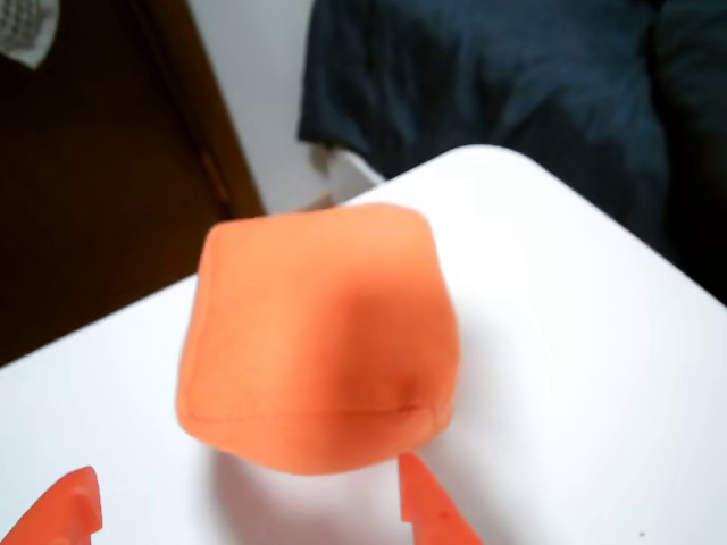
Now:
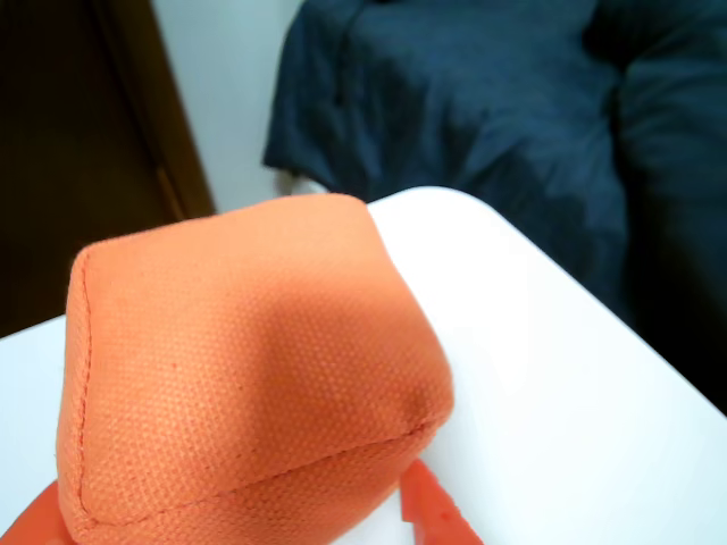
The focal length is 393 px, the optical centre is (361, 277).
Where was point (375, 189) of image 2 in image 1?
[411, 152]
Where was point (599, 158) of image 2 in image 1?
[637, 99]
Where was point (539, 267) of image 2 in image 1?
[581, 204]
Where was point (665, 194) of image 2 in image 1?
[703, 130]
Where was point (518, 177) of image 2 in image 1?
[556, 126]
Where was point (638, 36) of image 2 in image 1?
out of view
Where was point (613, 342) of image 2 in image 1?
[652, 265]
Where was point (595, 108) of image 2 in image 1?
[632, 49]
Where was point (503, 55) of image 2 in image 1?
[534, 2]
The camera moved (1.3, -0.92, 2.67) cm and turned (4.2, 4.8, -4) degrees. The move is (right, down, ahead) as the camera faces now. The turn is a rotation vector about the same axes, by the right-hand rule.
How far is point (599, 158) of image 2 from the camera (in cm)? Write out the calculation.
Same point in image 1: (637, 99)
Lens distortion: small
Corrected for the turn = (637, 99) rotated by (-4.2, -4.8, 4) degrees = (594, 158)
Parallax in x = 594 − 599 = -5 px, too small to triangulate
Depth by eye ≈ 31.8 cm
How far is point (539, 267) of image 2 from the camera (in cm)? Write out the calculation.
Same point in image 1: (581, 204)
Lens distortion: small
Corrected for the turn = (581, 204) rotated by (-4.2, -4.8, 4) degrees = (541, 249)
Parallax in y = 249 − 267 = -18 px
Pixels from centre = 249 − 277 = -28 px
Depth = (focal length × move down − pixels from centre × move ahead) ÷ parallax = (393 × (-0.92) − (-28) × 2.67) ÷ (-18) = (-361.56 − (-74.76)) ÷ (-18) = -286.8 ÷ (-18) = 15.9 cm
